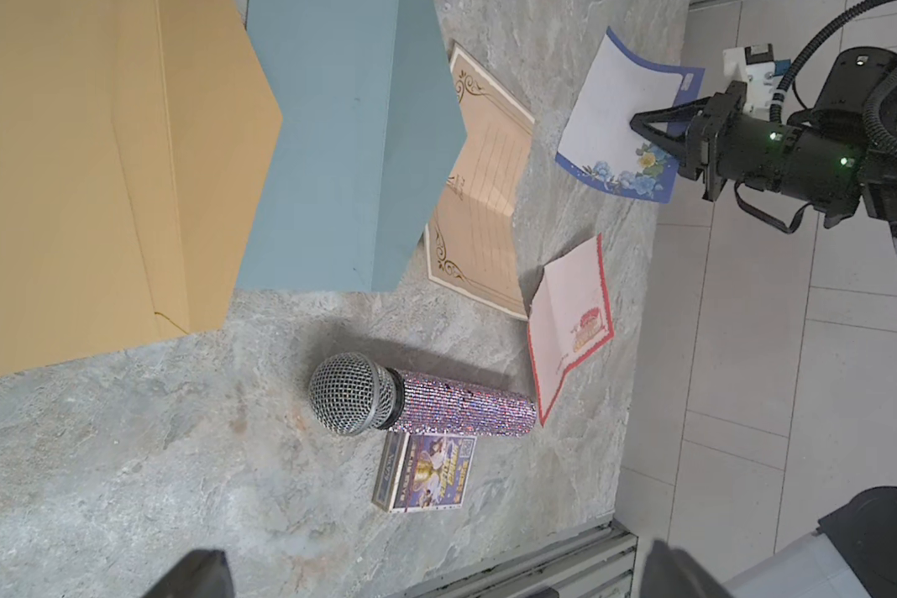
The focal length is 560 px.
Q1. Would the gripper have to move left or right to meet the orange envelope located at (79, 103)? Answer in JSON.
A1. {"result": "left"}

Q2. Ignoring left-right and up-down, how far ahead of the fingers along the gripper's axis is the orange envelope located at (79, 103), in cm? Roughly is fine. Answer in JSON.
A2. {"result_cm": 21}

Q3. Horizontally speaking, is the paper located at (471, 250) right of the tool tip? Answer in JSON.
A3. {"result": true}

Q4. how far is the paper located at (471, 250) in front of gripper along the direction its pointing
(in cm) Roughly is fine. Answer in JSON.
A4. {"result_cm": 34}

